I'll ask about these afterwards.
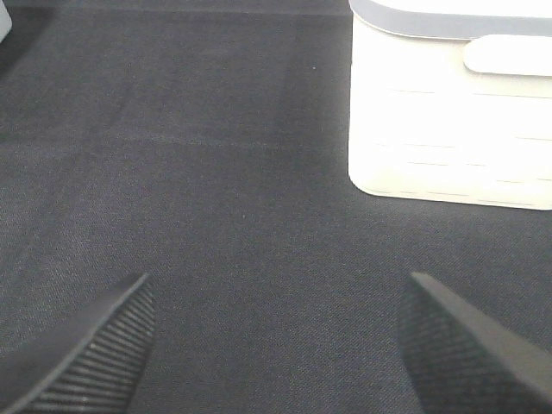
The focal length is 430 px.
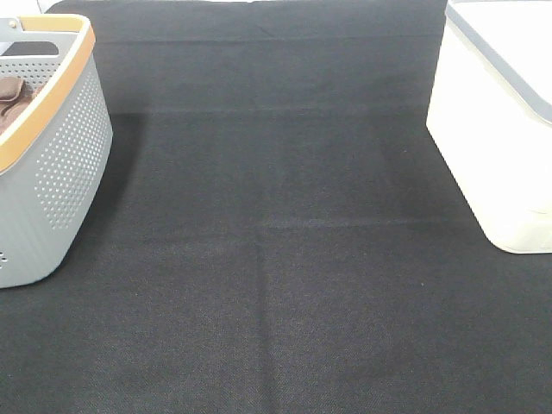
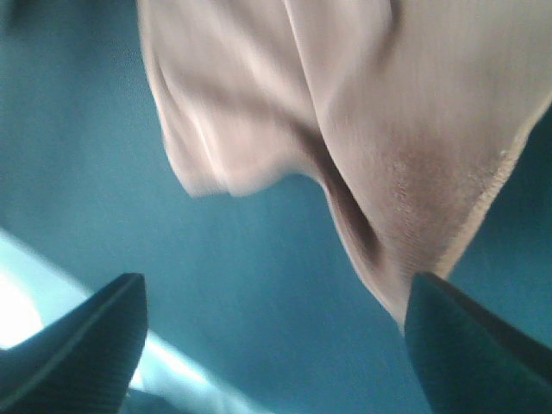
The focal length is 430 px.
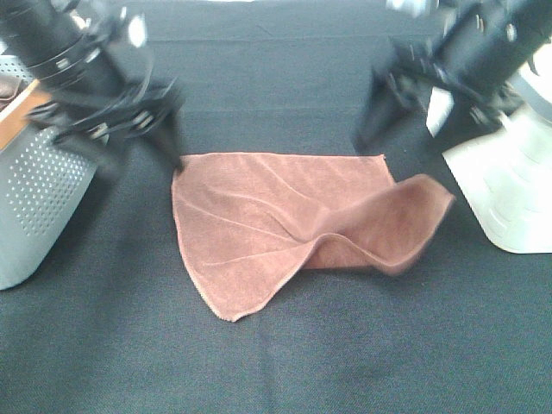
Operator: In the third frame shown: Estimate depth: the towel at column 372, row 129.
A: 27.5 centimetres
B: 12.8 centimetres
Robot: A
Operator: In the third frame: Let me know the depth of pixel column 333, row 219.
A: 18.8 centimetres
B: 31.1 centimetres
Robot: B
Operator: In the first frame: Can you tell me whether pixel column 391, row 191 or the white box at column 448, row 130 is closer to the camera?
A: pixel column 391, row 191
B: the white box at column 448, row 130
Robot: B
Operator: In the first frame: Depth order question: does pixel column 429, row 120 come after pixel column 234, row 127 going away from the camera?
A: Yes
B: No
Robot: B
